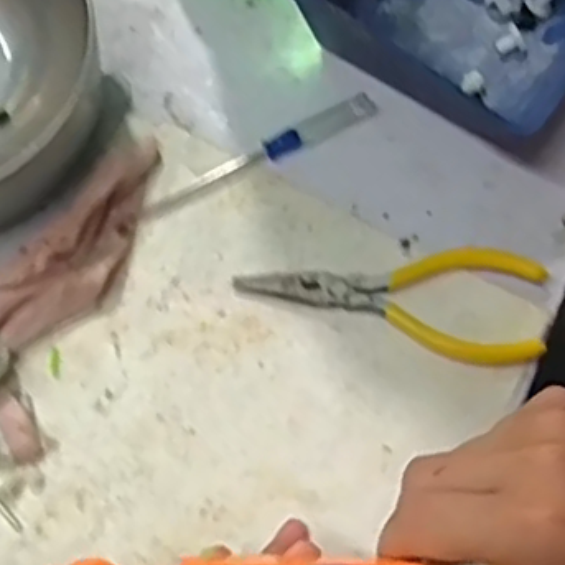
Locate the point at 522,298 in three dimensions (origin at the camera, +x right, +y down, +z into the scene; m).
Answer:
(0.102, 0.007, 0.384)

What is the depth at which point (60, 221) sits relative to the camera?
0.40m

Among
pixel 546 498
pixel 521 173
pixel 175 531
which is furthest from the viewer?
pixel 521 173

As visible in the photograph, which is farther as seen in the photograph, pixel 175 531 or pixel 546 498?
pixel 175 531

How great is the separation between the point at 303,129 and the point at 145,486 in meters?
0.17

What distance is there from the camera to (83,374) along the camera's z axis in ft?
1.27

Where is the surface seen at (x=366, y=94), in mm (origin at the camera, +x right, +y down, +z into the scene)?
(39, -88, 422)

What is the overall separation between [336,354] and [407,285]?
1.66 inches

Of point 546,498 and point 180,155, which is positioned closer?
point 546,498

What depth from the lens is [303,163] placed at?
41.6cm

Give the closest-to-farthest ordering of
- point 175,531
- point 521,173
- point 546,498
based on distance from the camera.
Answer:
1. point 546,498
2. point 175,531
3. point 521,173

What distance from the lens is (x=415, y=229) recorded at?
40.3 cm

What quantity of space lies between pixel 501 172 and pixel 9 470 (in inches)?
9.43

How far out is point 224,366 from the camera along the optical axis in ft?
1.27

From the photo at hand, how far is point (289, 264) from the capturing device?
1.312 feet

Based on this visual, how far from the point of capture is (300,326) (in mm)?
389

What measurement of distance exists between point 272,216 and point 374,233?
0.151ft

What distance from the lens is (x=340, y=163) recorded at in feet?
1.36

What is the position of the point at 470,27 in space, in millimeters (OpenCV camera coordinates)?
(92, -126, 435)

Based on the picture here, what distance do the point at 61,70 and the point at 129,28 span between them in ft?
0.21

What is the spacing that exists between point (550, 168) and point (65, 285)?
0.718 feet

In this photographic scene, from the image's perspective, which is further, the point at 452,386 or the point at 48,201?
the point at 48,201

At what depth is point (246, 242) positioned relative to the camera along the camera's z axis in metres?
0.41
